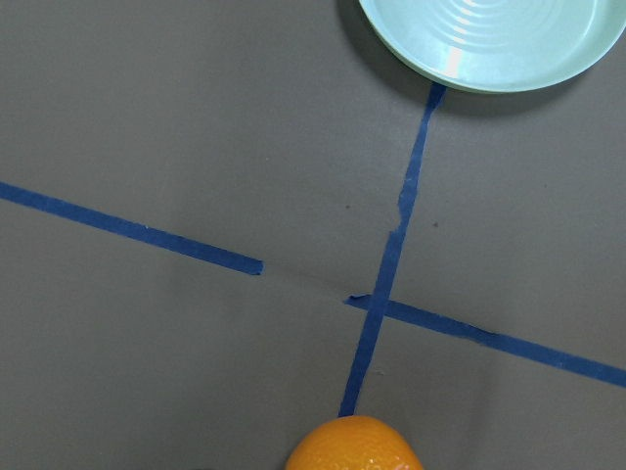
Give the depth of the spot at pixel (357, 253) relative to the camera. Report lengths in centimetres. 27.3 centimeters
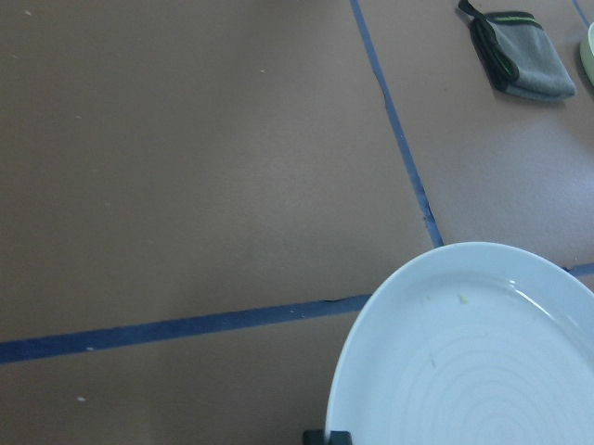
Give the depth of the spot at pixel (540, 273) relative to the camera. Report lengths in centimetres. 22.6 centimeters
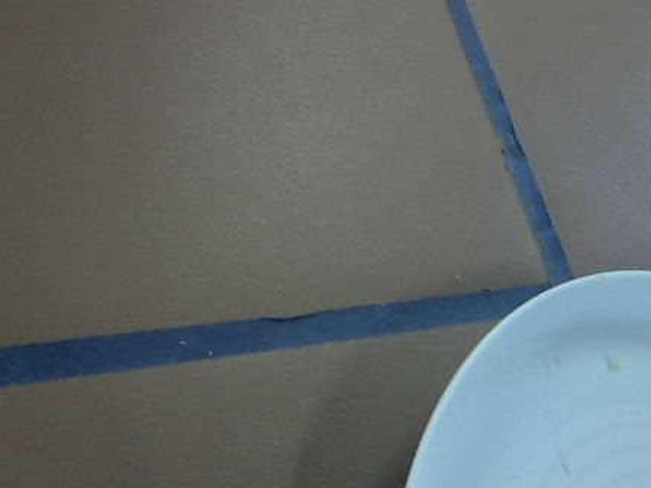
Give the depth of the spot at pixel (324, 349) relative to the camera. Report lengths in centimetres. 19.1 centimeters
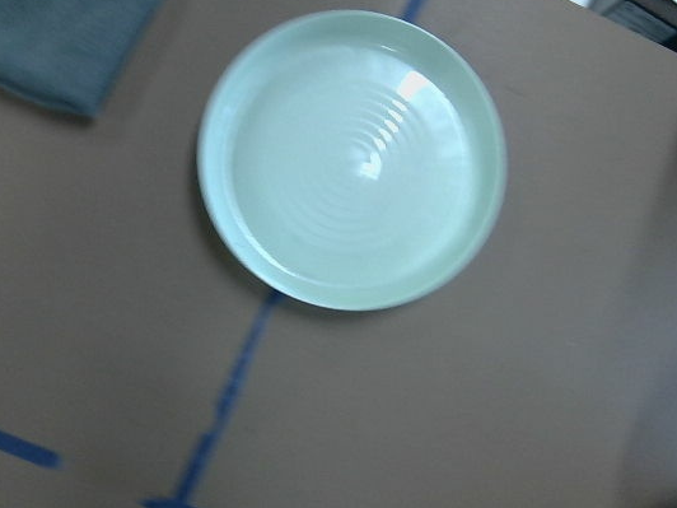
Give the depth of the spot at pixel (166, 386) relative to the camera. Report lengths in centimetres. 34.2 centimeters
